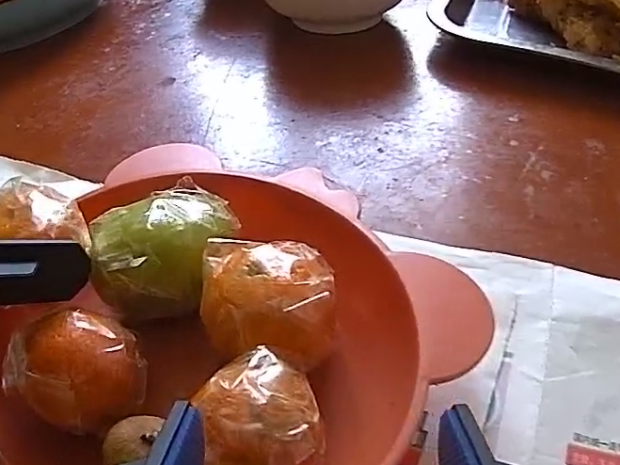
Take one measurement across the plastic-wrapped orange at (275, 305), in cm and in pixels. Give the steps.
Physical size ≈ 3.8 cm
Edges: (200, 305), (335, 306)
Size in the image = √((335 - 200)² + (306 - 305)²) = 135 px
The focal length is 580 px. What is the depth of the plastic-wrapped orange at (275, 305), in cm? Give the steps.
Depth = focal length × physical size / size in the image = 580 × 3.8 / 135 = 16.3 cm
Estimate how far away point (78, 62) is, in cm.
35.9
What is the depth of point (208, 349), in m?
0.185
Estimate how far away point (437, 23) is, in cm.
31.4
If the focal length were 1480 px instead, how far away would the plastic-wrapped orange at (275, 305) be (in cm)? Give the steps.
Depth = focal length × physical size / size in the image = 1480 × 3.8 / 135 = 41.7 cm
